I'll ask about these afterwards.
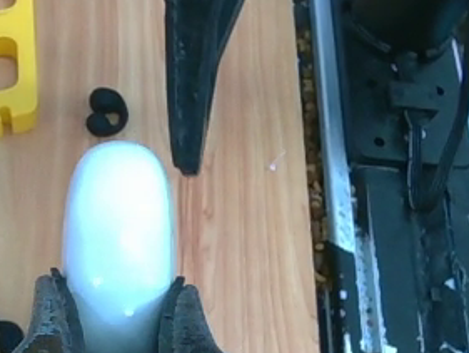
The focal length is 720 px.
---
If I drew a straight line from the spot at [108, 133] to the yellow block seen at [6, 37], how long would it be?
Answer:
Roughly 7.7 cm
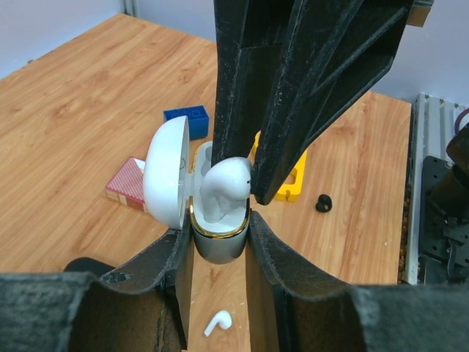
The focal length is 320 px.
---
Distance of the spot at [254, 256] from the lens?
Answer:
Roughly 10.1 cm
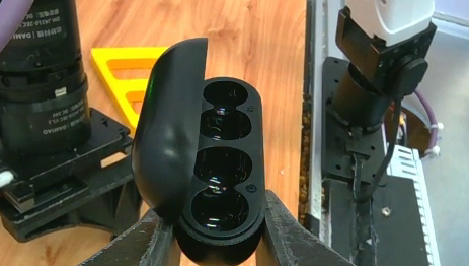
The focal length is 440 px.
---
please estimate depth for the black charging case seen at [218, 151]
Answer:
Roughly 12.7 cm
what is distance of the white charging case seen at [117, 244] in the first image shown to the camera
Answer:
Roughly 13.6 cm
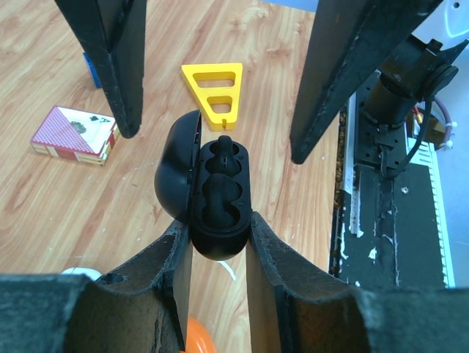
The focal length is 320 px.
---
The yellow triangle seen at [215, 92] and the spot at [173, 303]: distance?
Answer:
Roughly 41.7 cm
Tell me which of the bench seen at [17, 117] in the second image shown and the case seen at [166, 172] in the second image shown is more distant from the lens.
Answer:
The bench
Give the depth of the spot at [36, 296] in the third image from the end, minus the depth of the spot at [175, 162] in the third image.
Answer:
-6.9 cm
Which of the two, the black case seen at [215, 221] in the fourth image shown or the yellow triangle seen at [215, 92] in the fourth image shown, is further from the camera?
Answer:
The yellow triangle
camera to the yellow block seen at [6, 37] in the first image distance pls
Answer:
Roughly 38.0 cm
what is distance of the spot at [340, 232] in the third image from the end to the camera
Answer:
Roughly 42.4 cm
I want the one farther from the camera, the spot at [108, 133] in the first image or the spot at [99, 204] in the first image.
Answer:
The spot at [108, 133] in the first image
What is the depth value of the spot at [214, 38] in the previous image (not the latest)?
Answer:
Roughly 58.0 cm
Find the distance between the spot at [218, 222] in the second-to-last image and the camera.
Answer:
Roughly 11.6 cm
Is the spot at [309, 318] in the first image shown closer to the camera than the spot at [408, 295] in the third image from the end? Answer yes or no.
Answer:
No
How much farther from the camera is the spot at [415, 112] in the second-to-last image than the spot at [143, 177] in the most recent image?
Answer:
17.4 cm
